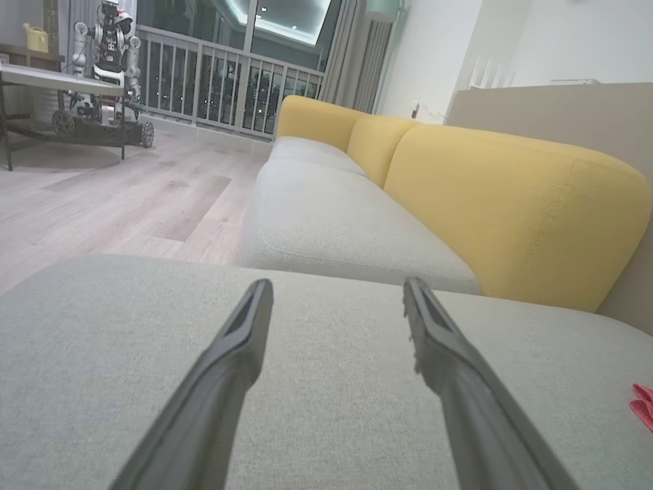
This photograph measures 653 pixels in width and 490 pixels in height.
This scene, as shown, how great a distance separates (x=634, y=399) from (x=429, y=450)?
0.982ft

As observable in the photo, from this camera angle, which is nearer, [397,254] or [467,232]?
[397,254]

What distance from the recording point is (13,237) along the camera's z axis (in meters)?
1.119

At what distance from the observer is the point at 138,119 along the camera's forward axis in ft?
9.353

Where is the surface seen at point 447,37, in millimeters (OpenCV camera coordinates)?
(771, -1323, 2122)

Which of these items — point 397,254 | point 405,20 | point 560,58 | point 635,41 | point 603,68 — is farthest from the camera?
point 405,20

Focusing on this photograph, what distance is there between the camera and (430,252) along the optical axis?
2.700ft

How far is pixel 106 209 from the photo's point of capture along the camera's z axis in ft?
4.896

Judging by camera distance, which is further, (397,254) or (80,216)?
(80,216)

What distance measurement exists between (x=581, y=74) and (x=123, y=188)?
2.252 m

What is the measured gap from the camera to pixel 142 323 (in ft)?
1.102

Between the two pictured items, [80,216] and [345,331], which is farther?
[80,216]

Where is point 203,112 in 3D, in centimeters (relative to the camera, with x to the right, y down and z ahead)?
(-142.2, -153.6, 393.9)

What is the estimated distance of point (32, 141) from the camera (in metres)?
2.251

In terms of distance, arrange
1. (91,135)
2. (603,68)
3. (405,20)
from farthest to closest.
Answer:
(405,20) > (91,135) > (603,68)

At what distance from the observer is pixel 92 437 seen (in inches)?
8.64

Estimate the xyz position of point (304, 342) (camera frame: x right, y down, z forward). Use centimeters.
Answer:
(-2.3, 10.4, 35.1)

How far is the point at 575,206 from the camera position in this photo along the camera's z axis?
0.698 metres

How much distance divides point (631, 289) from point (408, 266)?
56.9 centimetres

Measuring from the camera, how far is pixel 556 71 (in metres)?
1.505

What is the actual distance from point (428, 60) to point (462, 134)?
58.85 inches

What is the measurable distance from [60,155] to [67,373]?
7.929 ft

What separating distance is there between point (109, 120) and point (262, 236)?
8.600ft
